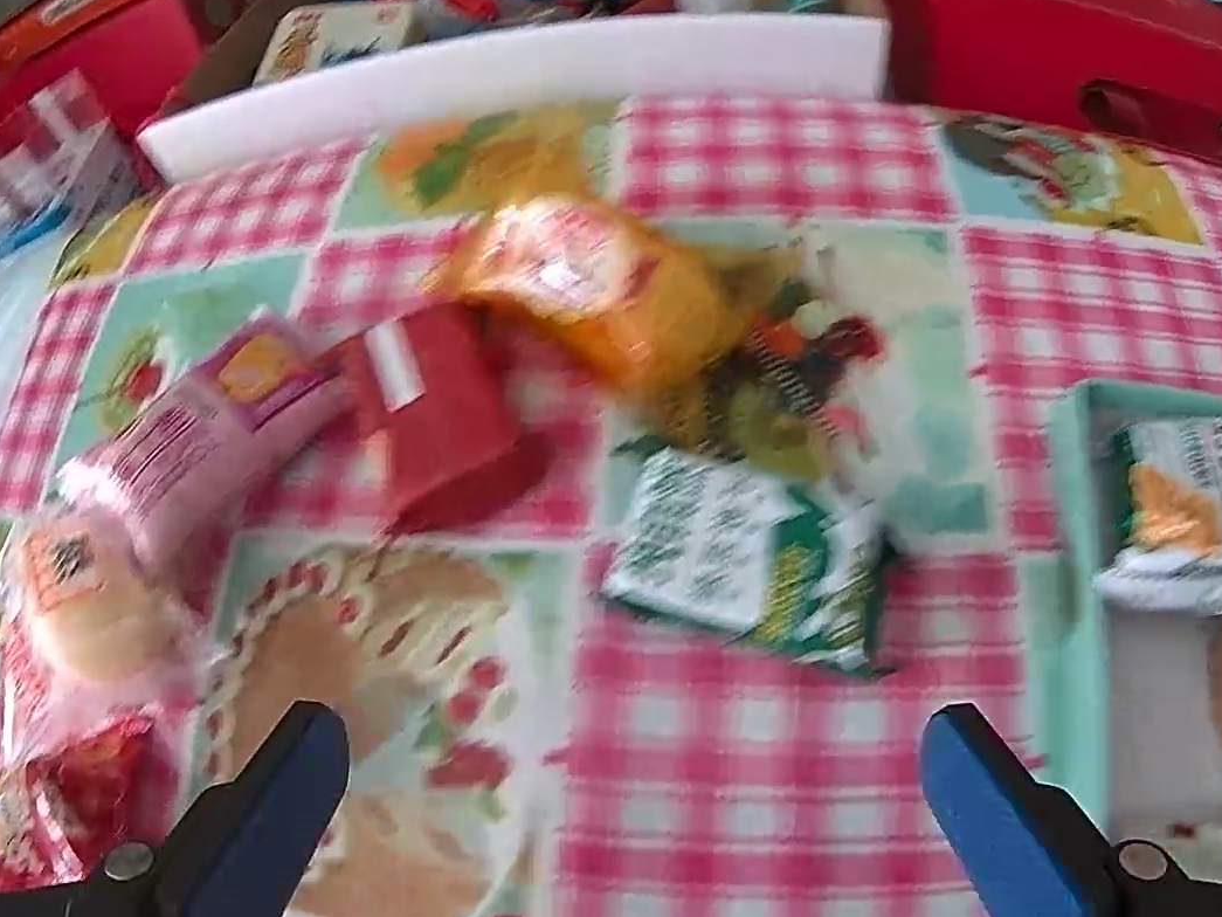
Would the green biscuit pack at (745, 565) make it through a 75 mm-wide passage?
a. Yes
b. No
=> a. Yes
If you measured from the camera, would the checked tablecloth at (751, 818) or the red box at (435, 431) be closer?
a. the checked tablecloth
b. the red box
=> a. the checked tablecloth
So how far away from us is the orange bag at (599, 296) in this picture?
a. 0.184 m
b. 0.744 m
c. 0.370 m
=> a. 0.184 m
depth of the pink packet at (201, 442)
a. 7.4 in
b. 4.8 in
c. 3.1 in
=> a. 7.4 in
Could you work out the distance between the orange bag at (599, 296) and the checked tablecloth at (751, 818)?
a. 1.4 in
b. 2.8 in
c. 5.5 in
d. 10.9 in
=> c. 5.5 in
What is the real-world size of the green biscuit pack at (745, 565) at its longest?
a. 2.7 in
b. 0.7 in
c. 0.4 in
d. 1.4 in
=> a. 2.7 in
